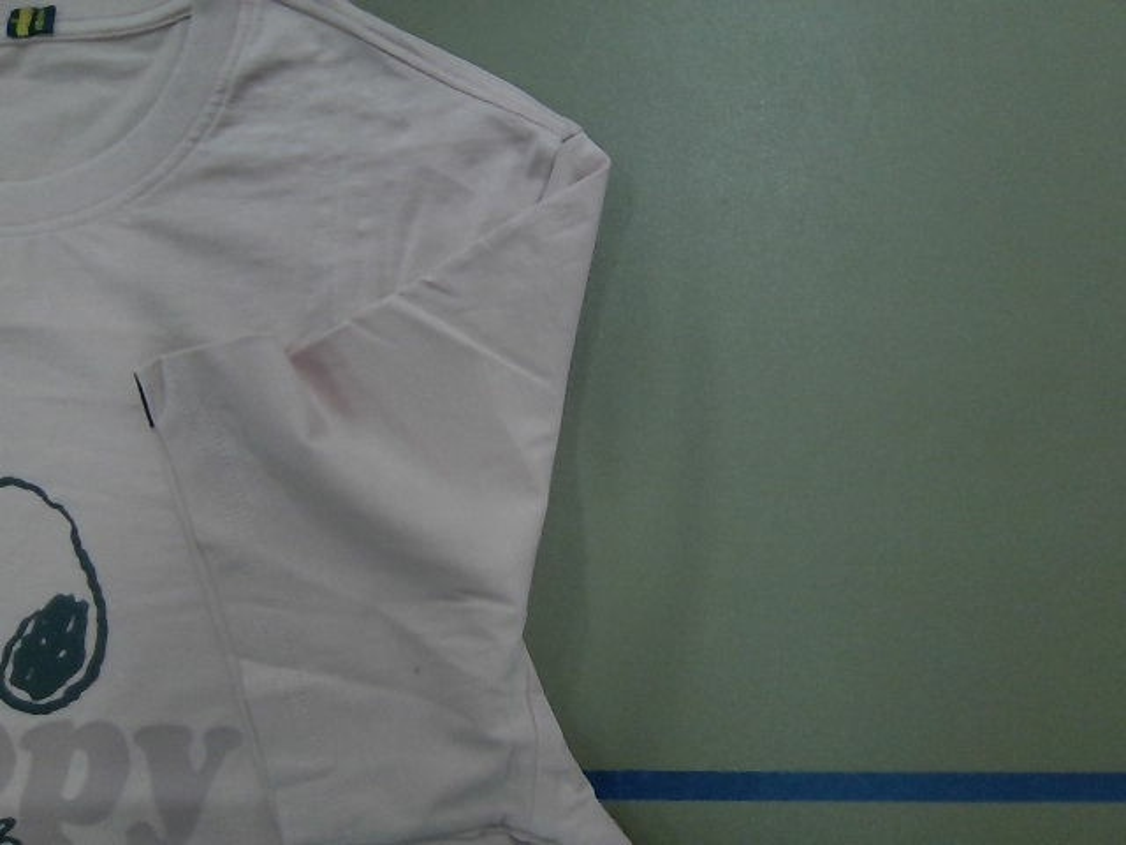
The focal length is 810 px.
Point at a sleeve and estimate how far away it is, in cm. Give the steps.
Pixel: (361, 470)
Edge pixels: (165, 457), (545, 498)
Size in the image = sqrt((545 - 165)**2 + (498 - 457)**2) = 382 px
Physical size ~ 13.1 cm
Distance = focal length * physical size / size in the image = 810 * 13.1 / 382 = 27.8 cm
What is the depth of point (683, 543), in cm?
27.9
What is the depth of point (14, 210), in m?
0.29
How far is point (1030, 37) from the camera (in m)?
0.29
